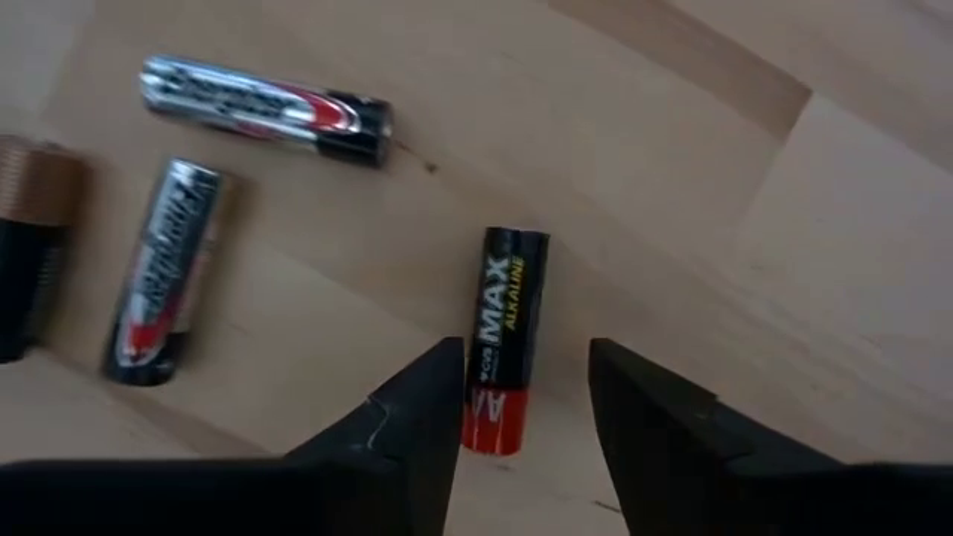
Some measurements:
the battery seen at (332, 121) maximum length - 51 mm
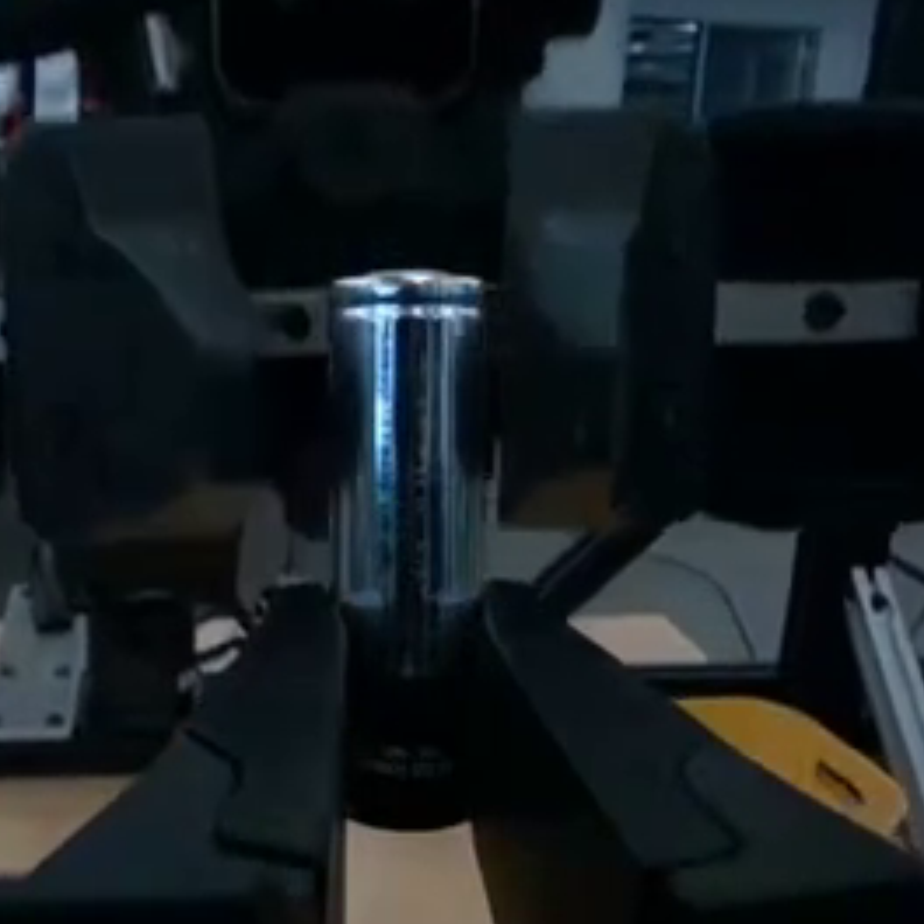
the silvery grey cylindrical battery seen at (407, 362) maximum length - 47 mm
